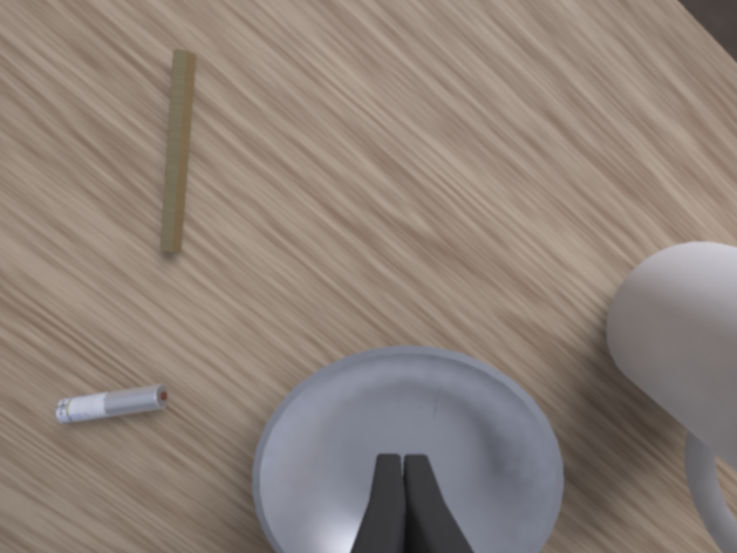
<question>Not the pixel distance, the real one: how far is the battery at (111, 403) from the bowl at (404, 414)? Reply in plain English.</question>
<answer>Close to 12.2 cm.</answer>
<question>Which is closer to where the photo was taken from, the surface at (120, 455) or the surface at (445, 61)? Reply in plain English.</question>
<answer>The surface at (445, 61), it seems.</answer>
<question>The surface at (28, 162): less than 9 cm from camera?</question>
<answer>No</answer>
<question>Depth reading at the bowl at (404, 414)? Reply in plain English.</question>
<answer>Depth: 20.0 cm.</answer>
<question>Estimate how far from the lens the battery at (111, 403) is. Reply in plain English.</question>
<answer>Looks like 19.5 cm.</answer>
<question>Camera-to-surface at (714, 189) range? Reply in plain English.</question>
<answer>Approximately 17.9 cm.</answer>
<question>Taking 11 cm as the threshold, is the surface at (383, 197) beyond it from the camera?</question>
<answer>Yes</answer>
